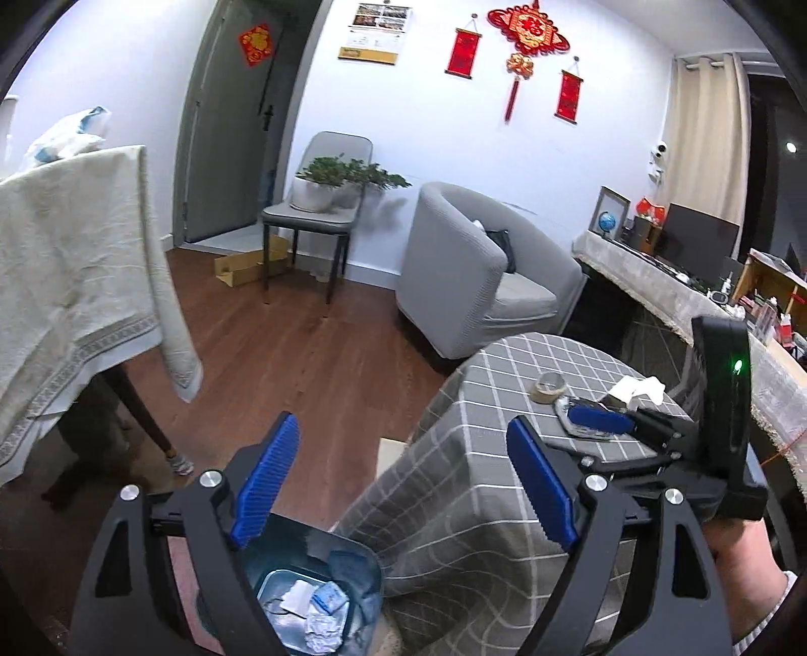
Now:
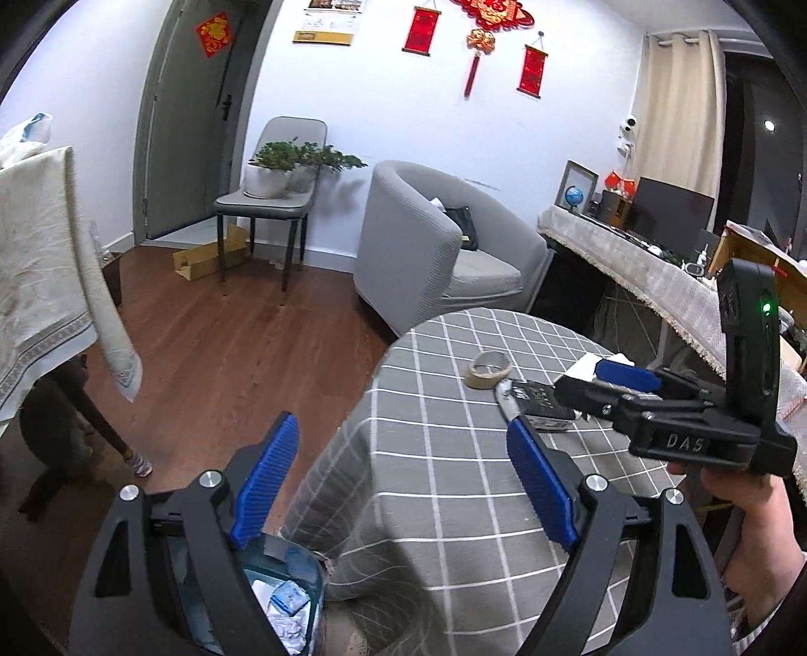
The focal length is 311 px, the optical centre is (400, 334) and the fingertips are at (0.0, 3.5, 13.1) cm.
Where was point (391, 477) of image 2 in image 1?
[484, 475]
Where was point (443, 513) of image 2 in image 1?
[526, 510]
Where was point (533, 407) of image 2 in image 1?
[585, 420]
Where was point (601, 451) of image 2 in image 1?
[635, 458]
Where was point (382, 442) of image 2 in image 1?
[474, 444]
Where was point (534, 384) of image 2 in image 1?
[585, 401]
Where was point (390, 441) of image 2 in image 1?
[480, 444]
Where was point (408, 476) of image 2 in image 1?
[496, 472]
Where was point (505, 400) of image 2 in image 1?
[564, 414]
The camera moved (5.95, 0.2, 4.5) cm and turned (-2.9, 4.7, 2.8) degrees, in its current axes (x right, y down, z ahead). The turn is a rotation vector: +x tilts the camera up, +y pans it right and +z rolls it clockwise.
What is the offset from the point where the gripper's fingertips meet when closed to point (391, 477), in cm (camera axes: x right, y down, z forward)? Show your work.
Same point in image 1: (484, 475)
Lens distortion: too large to triangulate
Depth ≈ 18.9 cm
Right of the camera ≈ -0.6 cm
Down from the camera ≈ 9.4 cm
Offset = (right, down, depth) - fingertips = (-0.6, 9.4, 18.9) - (0.0, 3.5, 13.1) = (-0.6, 5.9, 5.8) cm
Between the fingers? no
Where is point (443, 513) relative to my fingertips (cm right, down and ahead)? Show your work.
Same point in image 1: (526, 510)
Lens distortion: too large to triangulate
Depth ≈ 17.2 cm
Right of the camera ≈ 2.7 cm
Down from the camera ≈ 11.4 cm
Offset = (right, down, depth) - fingertips = (2.7, 11.4, 17.2) - (0.0, 3.5, 13.1) = (2.7, 7.9, 4.1) cm
Between the fingers? no
